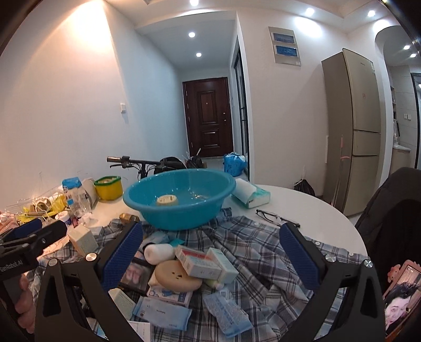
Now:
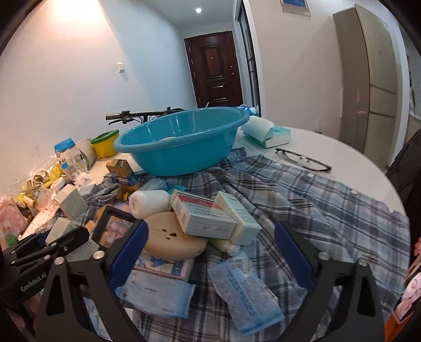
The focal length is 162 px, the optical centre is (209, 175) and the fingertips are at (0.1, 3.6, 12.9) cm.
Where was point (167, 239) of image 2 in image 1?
[176, 278]
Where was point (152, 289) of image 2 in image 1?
[162, 311]
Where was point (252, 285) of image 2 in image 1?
[231, 306]
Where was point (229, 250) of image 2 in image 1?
[216, 286]
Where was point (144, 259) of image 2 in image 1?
[157, 291]
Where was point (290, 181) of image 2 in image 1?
[264, 238]
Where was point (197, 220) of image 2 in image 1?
[197, 268]
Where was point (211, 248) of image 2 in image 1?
[204, 285]
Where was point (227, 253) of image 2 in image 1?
[215, 288]
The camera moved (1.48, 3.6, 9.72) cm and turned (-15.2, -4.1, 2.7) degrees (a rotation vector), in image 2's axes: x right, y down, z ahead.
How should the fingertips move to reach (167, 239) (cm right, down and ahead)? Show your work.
Match in image 1: (176, 278)
Lens distortion: too large to triangulate
Estimated depth ≈ 16.0 cm
Right of the camera ≈ -4.5 cm
Down from the camera ≈ 6.7 cm
Offset = (right, down, depth) − fingertips = (-4.5, 6.7, 16.0) − (0.1, 3.6, 12.9) = (-4.6, 3.1, 3.1) cm
If I closed now, would that point be between the fingertips? no
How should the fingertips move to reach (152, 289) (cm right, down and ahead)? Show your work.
Match in image 1: (162, 311)
Lens distortion: too large to triangulate
Estimated depth ≈ 13.0 cm
Right of the camera ≈ -6.0 cm
Down from the camera ≈ 11.8 cm
Offset = (right, down, depth) − fingertips = (-6.0, 11.8, 13.0) − (0.1, 3.6, 12.9) = (-6.1, 8.2, 0.1) cm
If I closed now, would that point be between the fingertips? no
